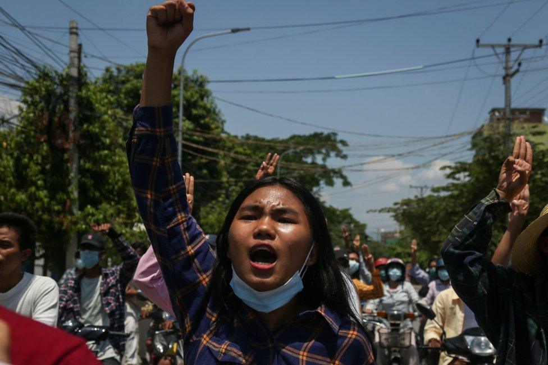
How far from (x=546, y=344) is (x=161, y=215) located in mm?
1646

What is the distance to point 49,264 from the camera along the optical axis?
648 inches

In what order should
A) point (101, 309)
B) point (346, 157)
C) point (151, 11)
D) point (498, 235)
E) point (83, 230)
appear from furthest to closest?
point (346, 157) > point (498, 235) > point (83, 230) > point (101, 309) > point (151, 11)

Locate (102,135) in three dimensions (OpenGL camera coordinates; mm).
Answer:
(-3723, 1017, -14945)

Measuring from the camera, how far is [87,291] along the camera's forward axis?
21.2 feet

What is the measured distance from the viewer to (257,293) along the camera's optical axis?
242 cm

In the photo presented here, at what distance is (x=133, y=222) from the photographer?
15477 mm

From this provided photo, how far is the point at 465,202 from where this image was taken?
85.5 feet

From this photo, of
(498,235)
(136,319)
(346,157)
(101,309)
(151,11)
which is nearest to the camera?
(151,11)

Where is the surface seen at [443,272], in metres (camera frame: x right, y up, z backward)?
(2.34, -1.24, -9.51)

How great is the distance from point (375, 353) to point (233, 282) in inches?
23.1

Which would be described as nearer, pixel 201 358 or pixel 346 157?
pixel 201 358

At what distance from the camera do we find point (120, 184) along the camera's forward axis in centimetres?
1520

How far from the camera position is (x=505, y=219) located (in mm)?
21625

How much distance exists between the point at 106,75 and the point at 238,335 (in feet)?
104

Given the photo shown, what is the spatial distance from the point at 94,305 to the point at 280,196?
14.2 ft

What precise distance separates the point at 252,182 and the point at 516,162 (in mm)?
1185

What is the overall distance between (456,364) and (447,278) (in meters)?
3.54

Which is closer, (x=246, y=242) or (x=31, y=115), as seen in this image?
(x=246, y=242)

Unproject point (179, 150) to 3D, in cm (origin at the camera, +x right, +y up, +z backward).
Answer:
(-288, 99, -2109)

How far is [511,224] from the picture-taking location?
11.9 ft

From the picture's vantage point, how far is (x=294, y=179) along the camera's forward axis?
2801mm

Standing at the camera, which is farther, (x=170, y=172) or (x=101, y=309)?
(x=101, y=309)
